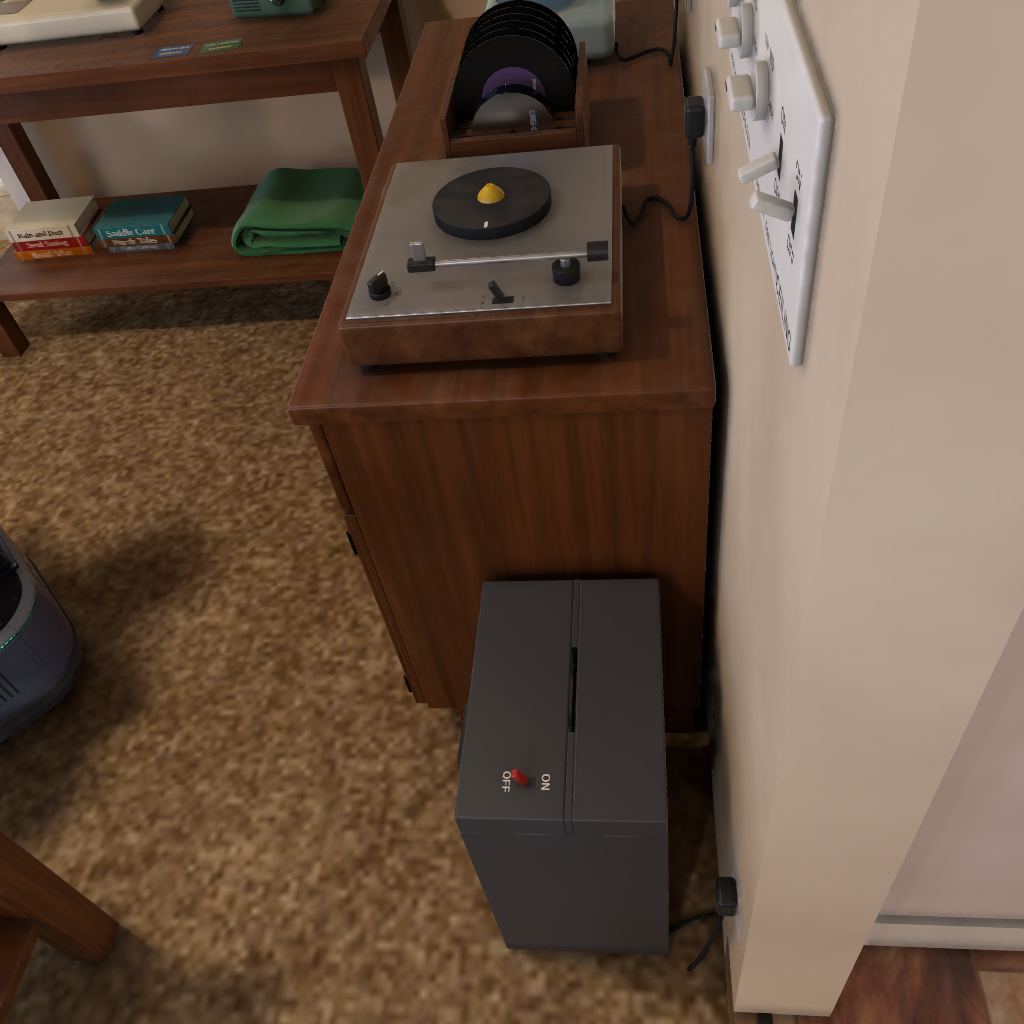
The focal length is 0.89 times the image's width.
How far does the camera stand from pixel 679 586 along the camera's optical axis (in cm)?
127.3

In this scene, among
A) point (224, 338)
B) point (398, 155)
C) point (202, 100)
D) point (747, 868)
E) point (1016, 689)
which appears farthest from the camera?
point (224, 338)

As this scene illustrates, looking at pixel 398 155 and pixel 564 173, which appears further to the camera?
pixel 398 155

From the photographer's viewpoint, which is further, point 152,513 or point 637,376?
point 152,513

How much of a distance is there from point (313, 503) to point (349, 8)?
108.8 centimetres

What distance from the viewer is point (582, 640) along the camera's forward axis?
3.865ft

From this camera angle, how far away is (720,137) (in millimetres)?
1027

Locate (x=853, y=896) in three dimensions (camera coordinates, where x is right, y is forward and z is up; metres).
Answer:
(0.324, 0.871, -0.365)

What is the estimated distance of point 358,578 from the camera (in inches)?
74.92

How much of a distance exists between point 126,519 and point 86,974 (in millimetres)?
1006

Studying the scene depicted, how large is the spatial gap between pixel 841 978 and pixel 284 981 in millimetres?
812

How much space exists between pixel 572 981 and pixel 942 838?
0.61 metres

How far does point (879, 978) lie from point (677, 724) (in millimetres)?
478

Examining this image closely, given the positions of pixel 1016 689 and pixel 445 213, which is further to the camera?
pixel 445 213

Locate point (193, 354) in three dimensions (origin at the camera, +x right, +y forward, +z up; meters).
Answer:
(-0.876, 2.523, 0.433)

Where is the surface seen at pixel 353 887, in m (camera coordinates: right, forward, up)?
(-0.254, 1.468, -0.601)

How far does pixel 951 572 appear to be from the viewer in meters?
0.51

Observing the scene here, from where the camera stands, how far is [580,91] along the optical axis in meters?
1.28

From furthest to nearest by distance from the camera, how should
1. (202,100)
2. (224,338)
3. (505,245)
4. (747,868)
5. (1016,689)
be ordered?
1. (224,338)
2. (202,100)
3. (505,245)
4. (747,868)
5. (1016,689)

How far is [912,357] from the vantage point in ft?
1.33

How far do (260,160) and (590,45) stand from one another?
1.49 meters

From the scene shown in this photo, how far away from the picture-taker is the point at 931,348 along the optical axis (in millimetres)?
401

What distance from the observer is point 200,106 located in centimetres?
261.8
